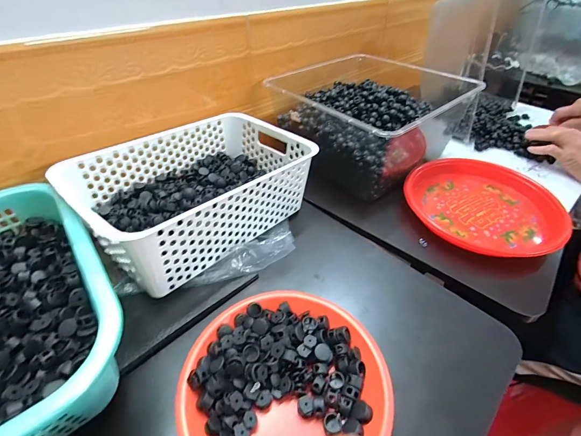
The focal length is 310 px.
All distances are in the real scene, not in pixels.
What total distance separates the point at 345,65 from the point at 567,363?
0.730 meters

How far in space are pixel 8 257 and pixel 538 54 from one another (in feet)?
4.722

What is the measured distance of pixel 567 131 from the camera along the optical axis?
0.575 metres

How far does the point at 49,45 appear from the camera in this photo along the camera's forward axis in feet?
1.186

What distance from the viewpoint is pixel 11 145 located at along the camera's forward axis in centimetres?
37.8

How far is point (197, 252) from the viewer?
1.218 ft

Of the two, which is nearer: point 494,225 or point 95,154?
point 95,154

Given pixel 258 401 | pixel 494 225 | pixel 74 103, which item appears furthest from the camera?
pixel 494 225

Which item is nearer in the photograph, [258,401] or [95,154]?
[258,401]

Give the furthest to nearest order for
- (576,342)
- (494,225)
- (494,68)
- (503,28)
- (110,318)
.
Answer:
(503,28) > (494,68) > (576,342) > (494,225) > (110,318)

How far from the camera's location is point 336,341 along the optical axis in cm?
33.0

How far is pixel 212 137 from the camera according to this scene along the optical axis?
0.539m

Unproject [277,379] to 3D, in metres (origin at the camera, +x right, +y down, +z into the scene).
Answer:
(-0.013, 0.158, 0.301)

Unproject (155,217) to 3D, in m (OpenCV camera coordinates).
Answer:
(-0.176, 0.000, 0.400)

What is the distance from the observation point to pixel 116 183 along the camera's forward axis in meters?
0.445

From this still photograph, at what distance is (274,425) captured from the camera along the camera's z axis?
0.961 feet

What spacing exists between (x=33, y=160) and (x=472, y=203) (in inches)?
25.98

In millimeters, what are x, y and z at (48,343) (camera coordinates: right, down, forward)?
(-227, 118, 288)

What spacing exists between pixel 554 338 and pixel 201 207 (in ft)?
2.211

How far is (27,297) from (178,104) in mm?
337

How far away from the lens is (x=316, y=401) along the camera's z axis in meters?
0.287

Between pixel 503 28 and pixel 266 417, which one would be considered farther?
pixel 503 28

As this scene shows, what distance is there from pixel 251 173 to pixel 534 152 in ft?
1.863
